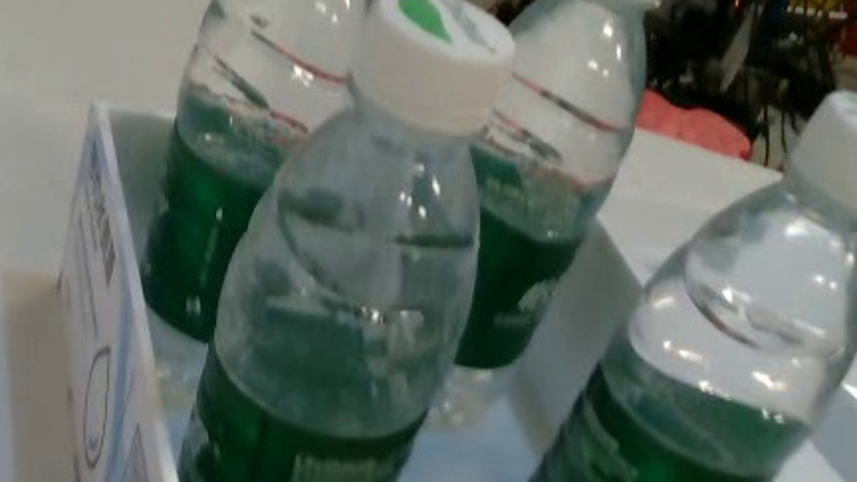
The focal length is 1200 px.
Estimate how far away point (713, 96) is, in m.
2.22
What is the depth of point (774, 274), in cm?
30.2
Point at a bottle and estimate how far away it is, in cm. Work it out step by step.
Position in the image: (346, 298)
Endpoints: (249, 232), (468, 295)
Size in the image = √((468 − 249)² + (295 − 232)²) = 228 px
Real size ≈ 5.3 cm
Distance from the camera = focal length × real size ÷ size in the image = 1200 × 5.3 ÷ 228 = 27.9 cm
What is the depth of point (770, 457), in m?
0.32
